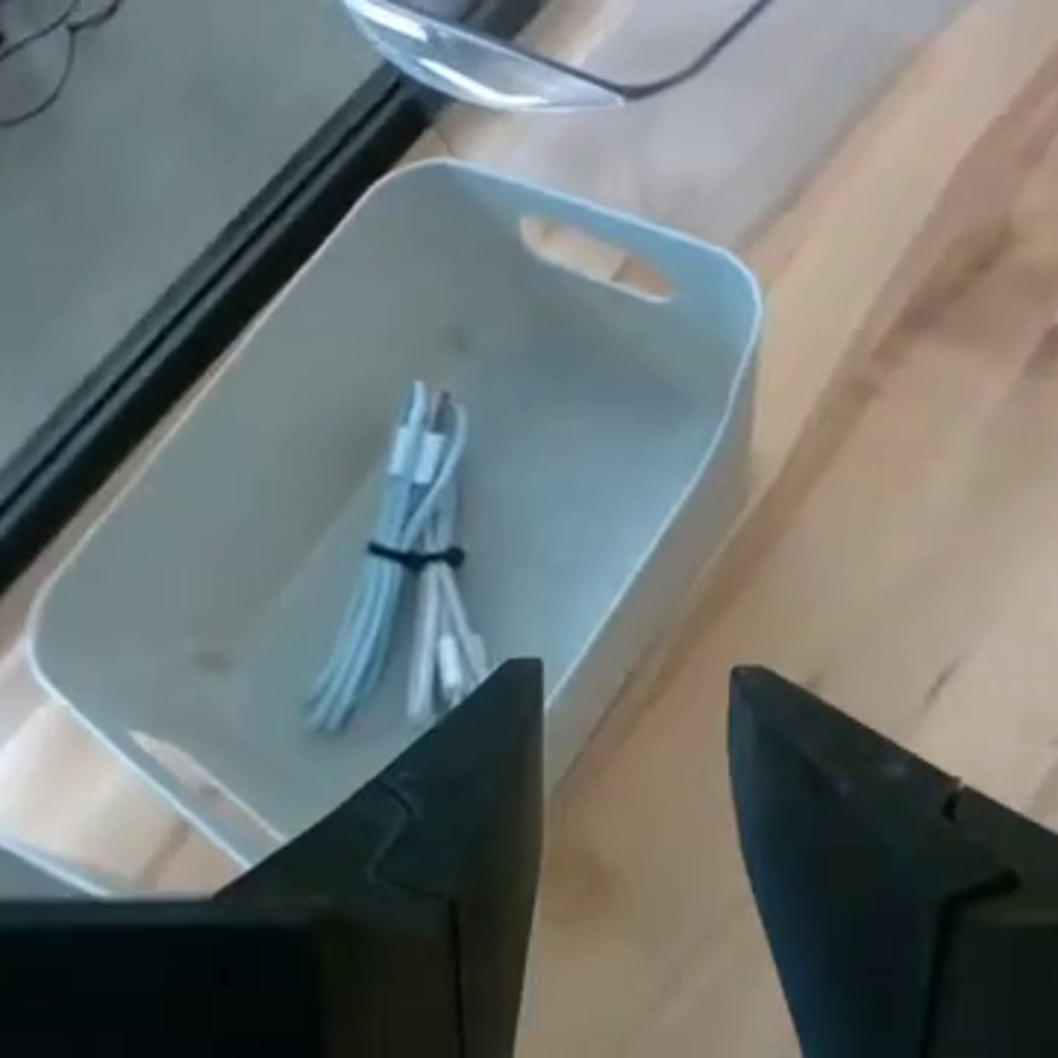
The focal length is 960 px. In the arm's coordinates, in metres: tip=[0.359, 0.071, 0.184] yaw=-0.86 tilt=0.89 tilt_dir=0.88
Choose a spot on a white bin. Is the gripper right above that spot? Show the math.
White bin: at (695, 324)
Going straight down, the gripper lands at: (717, 923)
Error right in the picture ≈ 0.010 m (as if seen from straight overhead; perspective puts the point's pixel left of the landing spot)
Error up in the picture ≈ 0.159 m
Picture right, in the arm's axes = (cos(yaw), sin(yaw)) = (cos(-0.86), sin(-0.86)) = (0.652, -0.758)
Picture up, in the arm's axes = (-sin(yaw), cos(yaw)) = (0.758, 0.652)
Move = error right × picture right + error up × picture up = 0.010 × (0.652, -0.758) + 0.159 × (0.758, 0.652) = (0.127, 0.096) m
Goal = tip + move = (0.359, 0.071) + (0.127, 0.096) = (0.486, 0.167) m
Distance to move = √(0.127² + 0.096²) = 0.159 m
Lined up (within 0.02 m)? 0.159 ≥ 0.02, so no
